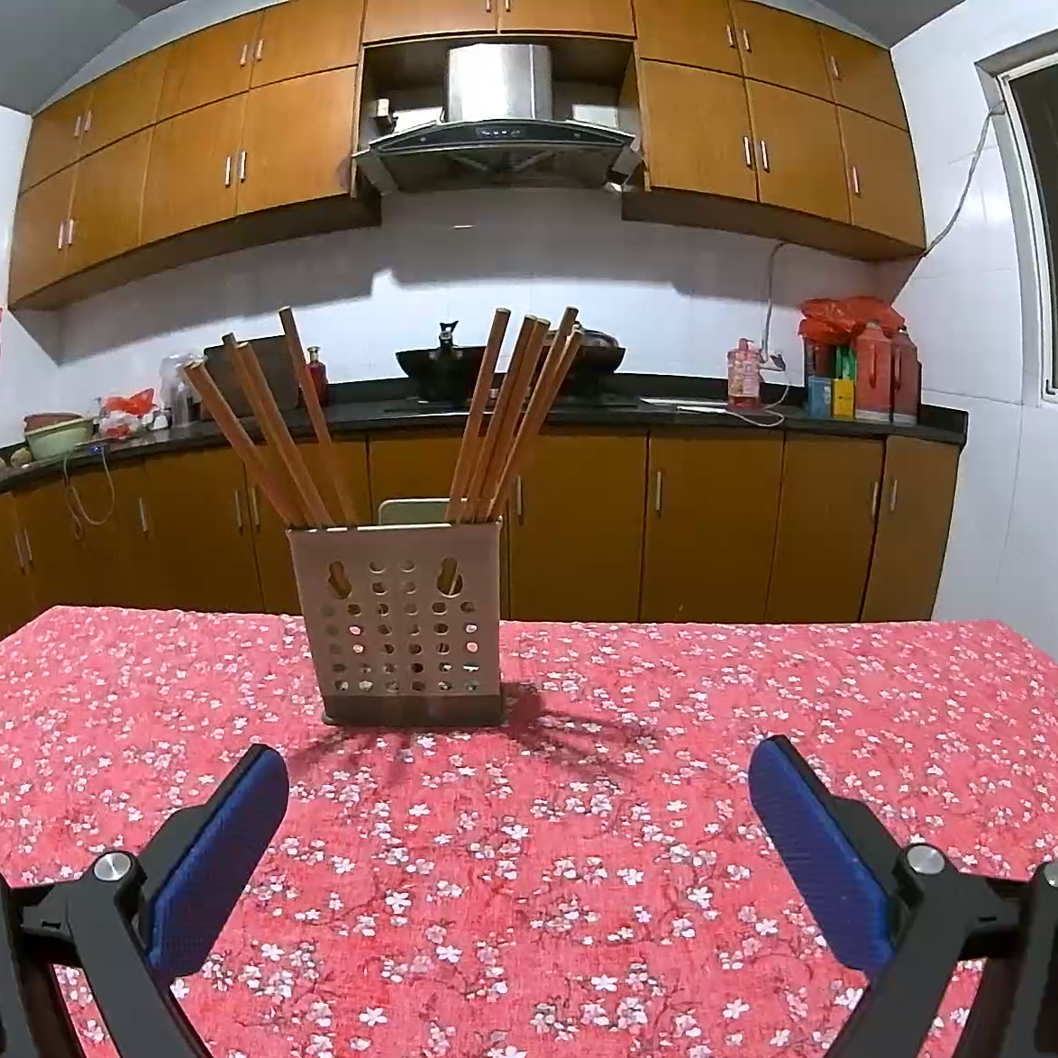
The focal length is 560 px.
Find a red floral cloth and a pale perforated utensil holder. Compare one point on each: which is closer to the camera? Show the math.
Red floral cloth: at (538, 941), depth ≈ 21.2 cm
Pale perforated utensil holder: at (403, 652), depth ≈ 35.5 cm
Comparison: 21.2 < 35.5
Answer: red floral cloth
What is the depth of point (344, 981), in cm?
18.6
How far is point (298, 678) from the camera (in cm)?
43.0
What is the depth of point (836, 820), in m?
0.077
